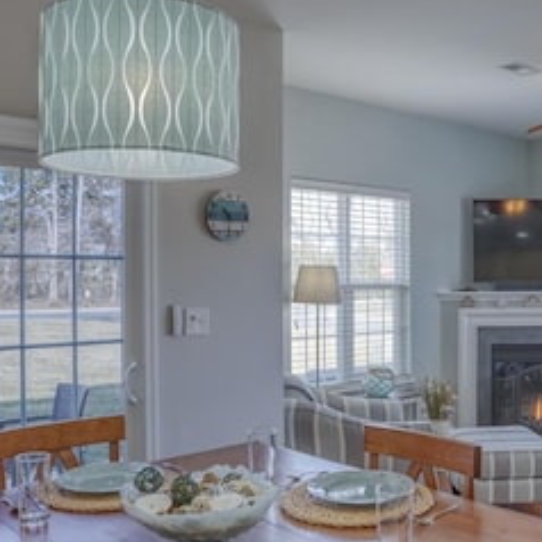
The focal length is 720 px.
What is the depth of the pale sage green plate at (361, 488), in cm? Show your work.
Opposite edges: (307, 488), (414, 488)
Actual size ~ 28.2 cm
Size in pixels = 414 - 307 = 107 px
Distance = focal length * actual size / size in pixels = 720 * 28.2 / 107 = 189.8 cm
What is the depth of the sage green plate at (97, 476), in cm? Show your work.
Opposite edges: (52, 478), (133, 477)
Actual size ~ 22.0 cm
Size in pixels = sqrt((133 - 52)**2 + (478 - 477)**2) = 81 px
Distance = focal length * actual size / size in pixels = 720 * 22.0 / 81 = 195.6 cm
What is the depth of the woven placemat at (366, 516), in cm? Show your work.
Opposite edges: (278, 504), (433, 506)
Actual size ~ 38.4 cm
Size in pixels = sqrt((433 - 278)**2 + (506 - 504)**2) = 155 px
Distance = focal length * actual size / size in pixels = 720 * 38.4 / 155 = 178.4 cm
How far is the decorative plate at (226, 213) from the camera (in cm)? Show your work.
Opposite edges: (225, 192), (225, 242)
Actual size ~ 23.3 cm
Size in pixels = 242 - 192 = 50 px
Distance = focal length * actual size / size in pixels = 720 * 23.3 / 50 = 335.5 cm
